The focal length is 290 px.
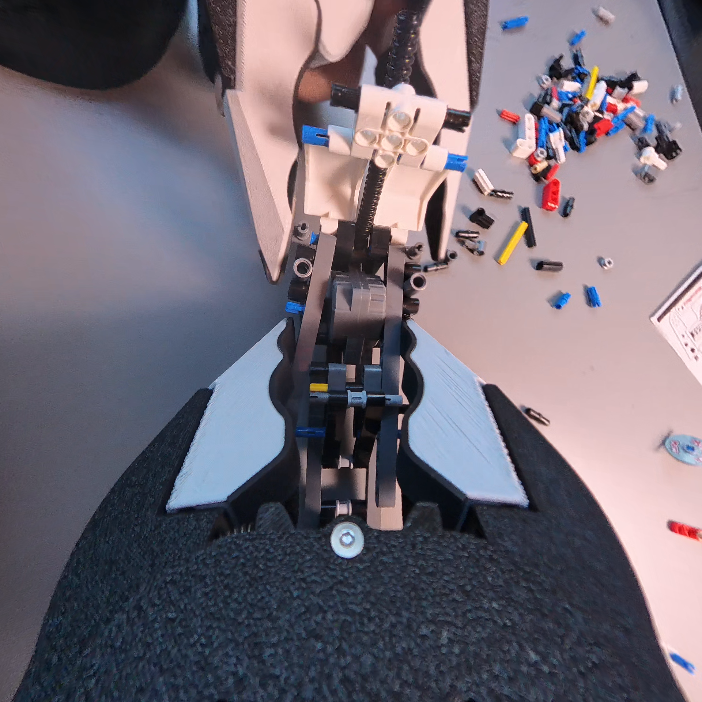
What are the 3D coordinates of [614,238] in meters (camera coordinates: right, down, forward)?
(0.209, -0.089, 0.234)

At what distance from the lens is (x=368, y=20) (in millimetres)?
121

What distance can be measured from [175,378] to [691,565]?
356mm

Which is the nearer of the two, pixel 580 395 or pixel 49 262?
pixel 49 262

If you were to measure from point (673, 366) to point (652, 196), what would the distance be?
14.4cm

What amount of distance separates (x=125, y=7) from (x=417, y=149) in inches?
8.25

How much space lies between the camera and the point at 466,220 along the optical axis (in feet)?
0.690

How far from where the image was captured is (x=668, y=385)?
221 millimetres

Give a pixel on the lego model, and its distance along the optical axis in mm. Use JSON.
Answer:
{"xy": [351, 304], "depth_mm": 125}

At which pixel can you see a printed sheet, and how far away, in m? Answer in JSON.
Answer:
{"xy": [684, 326], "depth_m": 0.231}

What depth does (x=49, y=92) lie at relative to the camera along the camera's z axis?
0.554 ft

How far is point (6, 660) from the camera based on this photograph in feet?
0.421

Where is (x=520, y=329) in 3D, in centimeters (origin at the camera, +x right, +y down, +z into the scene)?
(11.8, -1.5, 20.5)

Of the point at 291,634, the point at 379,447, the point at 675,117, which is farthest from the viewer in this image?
the point at 675,117

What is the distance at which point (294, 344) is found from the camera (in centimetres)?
12.7

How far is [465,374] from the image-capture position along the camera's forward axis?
9.8 centimetres

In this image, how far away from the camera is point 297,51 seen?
0.325 ft

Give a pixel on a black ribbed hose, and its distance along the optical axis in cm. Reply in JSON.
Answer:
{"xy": [374, 189], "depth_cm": 11.4}

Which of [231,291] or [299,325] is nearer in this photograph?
[299,325]

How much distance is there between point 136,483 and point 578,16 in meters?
0.462
